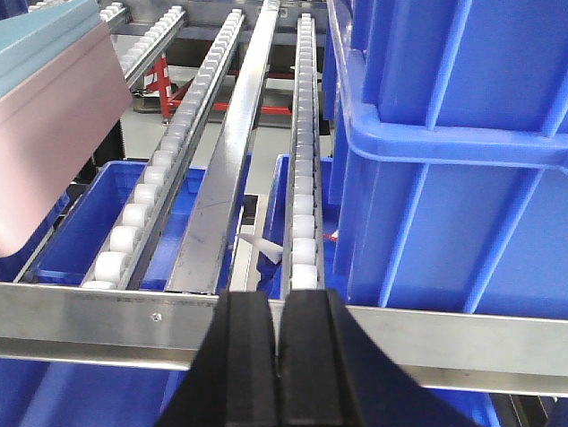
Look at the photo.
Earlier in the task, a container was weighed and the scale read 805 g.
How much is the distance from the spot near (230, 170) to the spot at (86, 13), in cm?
20.4 cm.
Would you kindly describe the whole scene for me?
The view shows a metal rack with sloping tracks of small white rollers and a flat metal strip between them. A large blue plastic container is on the right, a pinkish box-like object is on the left, and more blue plastic is visible below. Dark gripper fingers are at the bottom of the photo.
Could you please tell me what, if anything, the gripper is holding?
The gripper does not appear to be holding anything.
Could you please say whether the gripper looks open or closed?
Nearly or fully closed.
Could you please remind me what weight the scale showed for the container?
The scale showed 805 g.
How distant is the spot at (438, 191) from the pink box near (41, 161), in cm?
35.4 cm.
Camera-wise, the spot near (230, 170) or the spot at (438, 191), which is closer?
The spot at (438, 191).
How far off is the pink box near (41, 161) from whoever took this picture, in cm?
41.7 cm.
